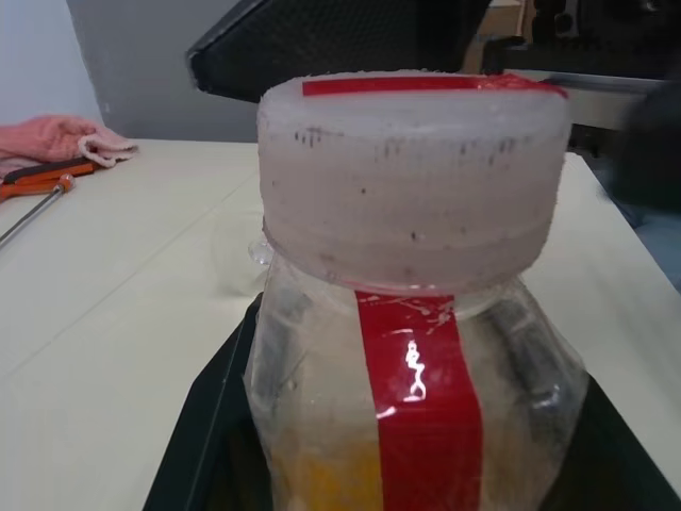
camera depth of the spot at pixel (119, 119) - 792 millimeters
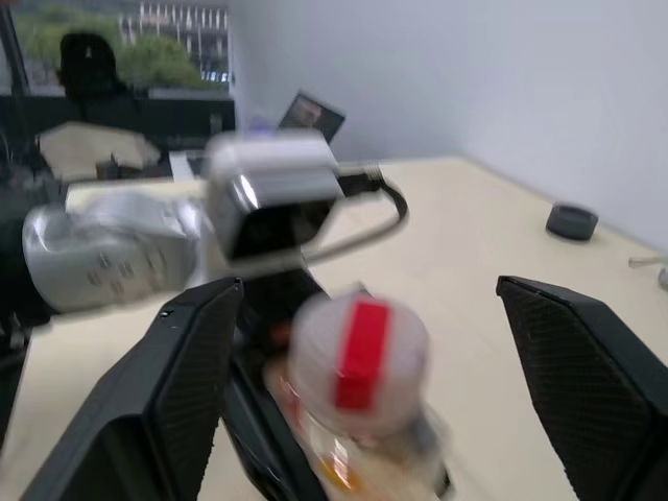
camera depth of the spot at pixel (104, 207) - 230 millimeters
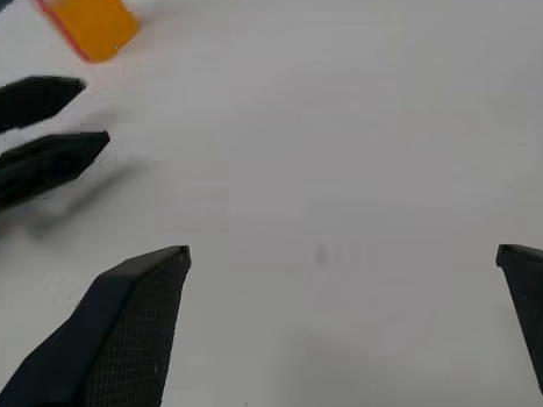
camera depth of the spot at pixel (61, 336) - 65 millimeters
